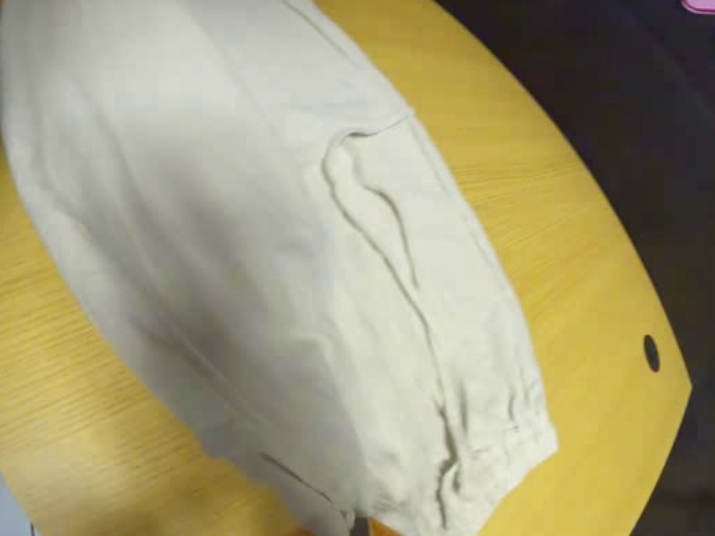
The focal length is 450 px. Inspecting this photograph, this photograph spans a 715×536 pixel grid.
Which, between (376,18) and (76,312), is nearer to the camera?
(76,312)

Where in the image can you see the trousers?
[252,239]

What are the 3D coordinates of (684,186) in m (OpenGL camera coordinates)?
(0.446, 0.149, -0.479)

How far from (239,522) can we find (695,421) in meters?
0.768

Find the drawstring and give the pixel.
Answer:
(389, 227)

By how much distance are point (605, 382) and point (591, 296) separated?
108mm

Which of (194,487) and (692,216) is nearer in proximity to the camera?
(194,487)

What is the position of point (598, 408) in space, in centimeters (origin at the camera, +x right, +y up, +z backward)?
(22.9, -13.9, -35.0)

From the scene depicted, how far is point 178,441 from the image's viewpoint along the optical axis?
0.162m

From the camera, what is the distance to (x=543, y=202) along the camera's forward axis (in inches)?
18.30

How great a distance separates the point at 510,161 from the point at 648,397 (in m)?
0.355

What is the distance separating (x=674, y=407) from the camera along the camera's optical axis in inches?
18.92

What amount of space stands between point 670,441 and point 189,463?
1.924 ft

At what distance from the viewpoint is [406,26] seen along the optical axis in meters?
0.537

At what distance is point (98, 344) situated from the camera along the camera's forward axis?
6.45 inches

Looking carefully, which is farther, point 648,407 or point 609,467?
point 648,407

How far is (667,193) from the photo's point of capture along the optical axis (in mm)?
508

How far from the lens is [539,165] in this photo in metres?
0.509

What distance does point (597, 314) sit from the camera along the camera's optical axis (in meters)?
0.423
